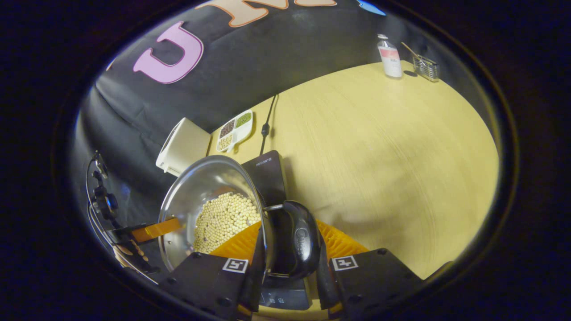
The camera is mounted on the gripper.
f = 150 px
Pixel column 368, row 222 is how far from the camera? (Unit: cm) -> ~18 centimeters.
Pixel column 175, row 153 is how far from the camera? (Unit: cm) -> ~36 centimeters.
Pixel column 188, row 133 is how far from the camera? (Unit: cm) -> ~43 centimeters.
